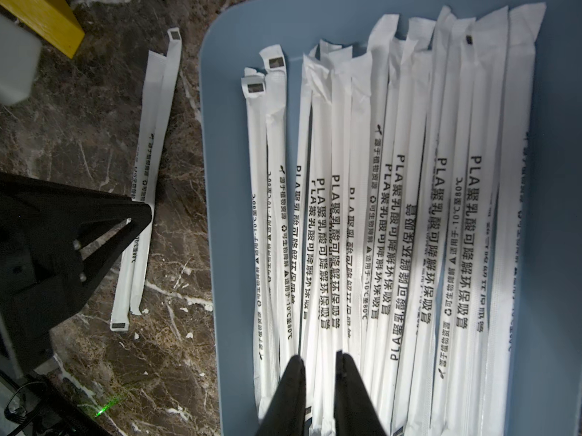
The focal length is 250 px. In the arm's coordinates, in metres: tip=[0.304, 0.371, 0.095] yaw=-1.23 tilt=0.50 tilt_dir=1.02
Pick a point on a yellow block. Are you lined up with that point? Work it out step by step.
Yellow block: pixel (48, 15)
Spot straight below the gripper: (352, 298)
Gap right in the image ≈ -0.261 m
Gap up in the image ≈ 0.203 m
Image right, in the arm's axes = (cos(yaw), sin(yaw)) = (cos(-1.23), sin(-1.23)) = (0.334, -0.942)
Image up, in the arm's axes = (-sin(yaw), cos(yaw)) = (0.942, 0.334)
Move = gap right × image right + gap up × image up = -0.261 × (0.334, -0.942) + 0.203 × (0.942, 0.334) = (0.104, 0.314) m
Target = tip + move = (0.304, 0.371) + (0.104, 0.314) = (0.408, 0.685) m
Length of the move = √(0.104² + 0.314²) = 0.331 m
Lined up (within 0.02 m)? 0.331 ≥ 0.02, so no
